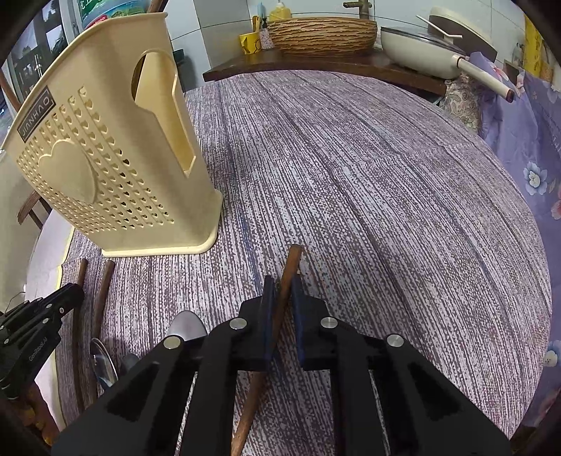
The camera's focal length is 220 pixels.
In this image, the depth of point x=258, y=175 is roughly 192 millimetres.
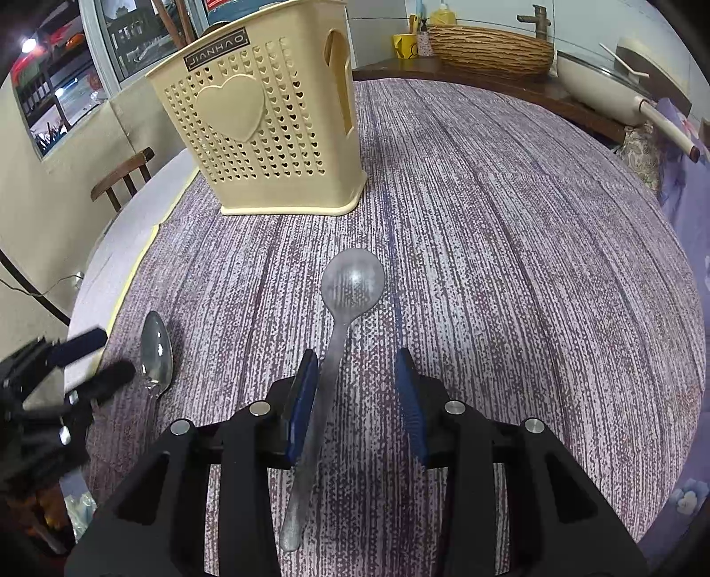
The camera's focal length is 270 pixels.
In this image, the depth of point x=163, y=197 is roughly 293 millimetres.
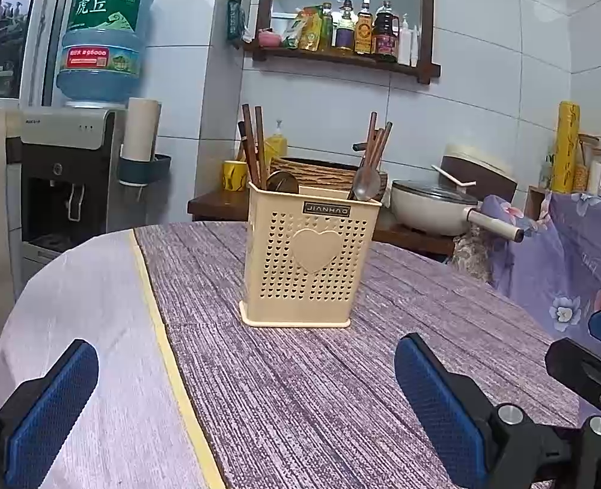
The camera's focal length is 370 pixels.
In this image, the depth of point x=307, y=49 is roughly 1241 millimetres.
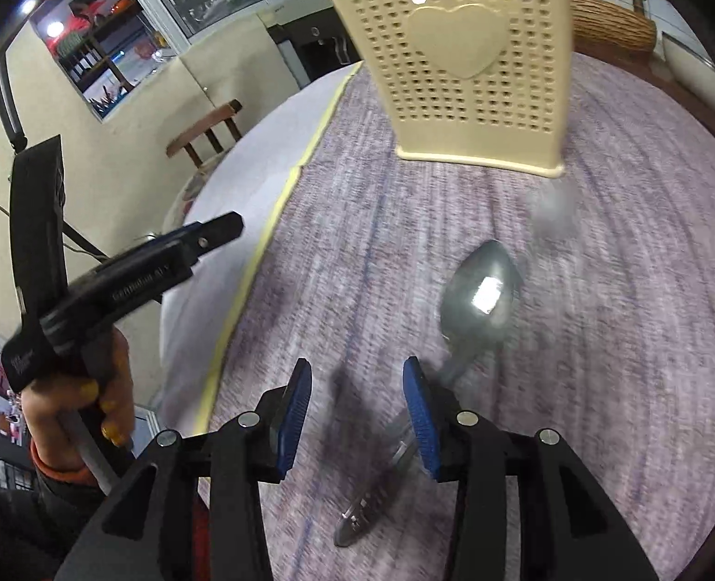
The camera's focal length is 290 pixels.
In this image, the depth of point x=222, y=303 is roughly 195 millimetres.
